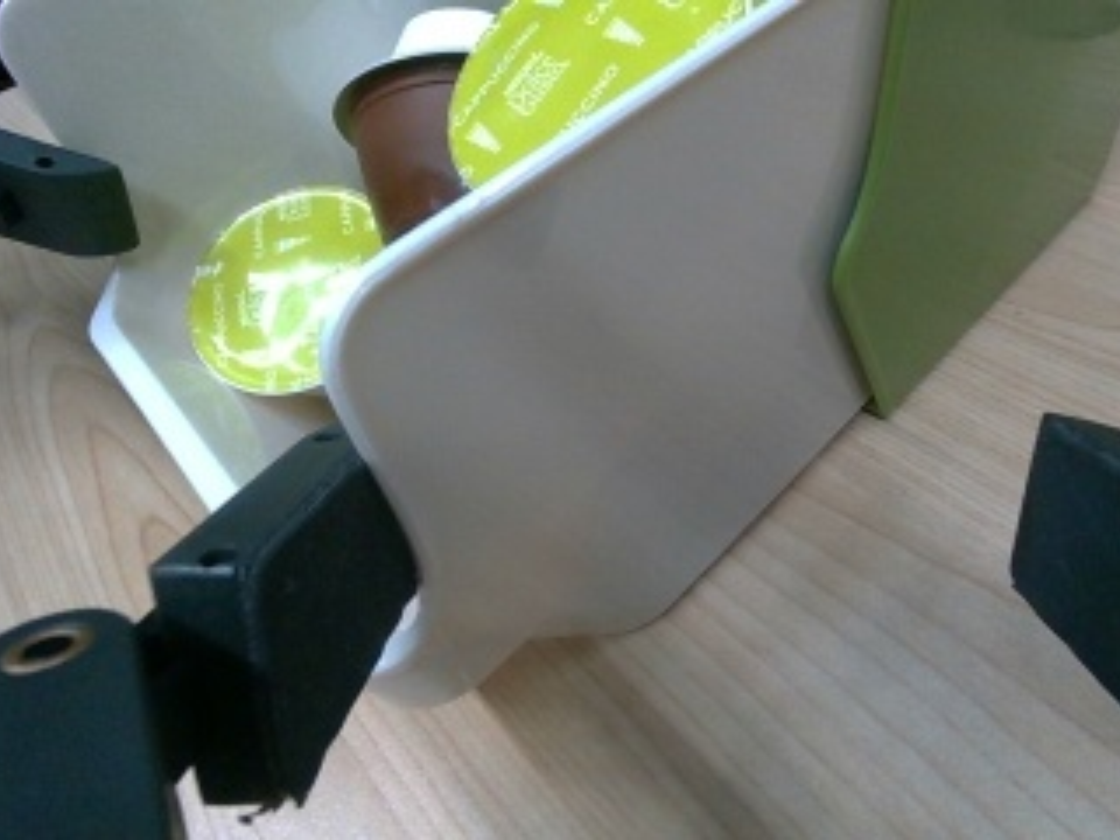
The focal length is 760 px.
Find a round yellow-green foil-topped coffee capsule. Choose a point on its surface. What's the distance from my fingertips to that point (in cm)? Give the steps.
Where the fingertips would meet: at (699, 463), depth ≈ 11.2 cm
Round yellow-green foil-topped coffee capsule: at (278, 271), depth ≈ 17.7 cm
Forward = object depth - fingertip depth = 17.7 - 11.2 = 6.5 cm
Right of the fingertips ≈ -9.3 cm
Down from the fingertips ≈ -4.1 cm
Straight-line distance = √(forward² + right² + down²) = √(6.5² + (-9.3)² + (-4.1)²) = 12.1 cm
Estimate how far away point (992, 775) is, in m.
0.137
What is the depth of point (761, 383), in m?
0.141
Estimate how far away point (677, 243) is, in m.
0.102
